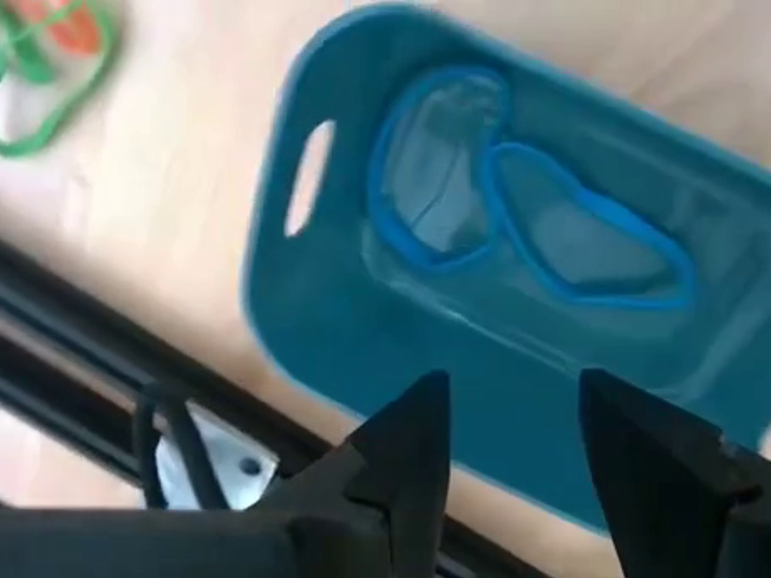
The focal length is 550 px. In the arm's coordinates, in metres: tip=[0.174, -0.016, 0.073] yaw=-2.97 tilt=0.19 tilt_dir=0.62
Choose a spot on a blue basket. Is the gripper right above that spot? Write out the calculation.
Blue basket: pixel (592, 319)
Spot straight below the gripper: (534, 264)
Offset right in the image ≈ 0.021 m
Offset up in the image ≈ -0.019 m
Image right, in the arm's axes = (cos(yaw), sin(yaw)) = (cos(-2.97), sin(-2.97)) = (-0.985, -0.171)
Image up, in the arm's axes = (-sin(yaw), cos(yaw)) = (0.171, -0.985)
Move = offset right × image right + offset up × image up = 0.021 × (-0.985, -0.171) + (-0.019) × (0.171, -0.985) = (-0.024, 0.015) m
Goal = tip + move = (0.174, -0.016) + (-0.024, 0.015) = (0.150, -0.001) m
Distance to move = √((-0.024)² + 0.015²) = 0.028 m
Lined up (within 0.02 m)? 0.028 ≥ 0.02, so no
